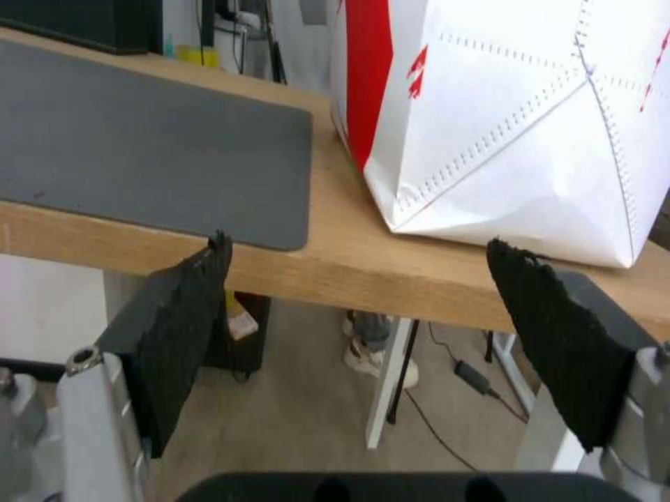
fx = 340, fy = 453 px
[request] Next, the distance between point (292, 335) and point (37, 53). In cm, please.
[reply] 104.7 centimeters
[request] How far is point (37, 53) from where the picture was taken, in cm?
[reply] 45.9 centimeters
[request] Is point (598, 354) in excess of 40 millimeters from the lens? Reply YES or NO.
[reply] YES
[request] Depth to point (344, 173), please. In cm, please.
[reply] 31.8 centimeters
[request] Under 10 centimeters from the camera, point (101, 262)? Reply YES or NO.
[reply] NO
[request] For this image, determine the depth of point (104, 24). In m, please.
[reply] 0.592 meters
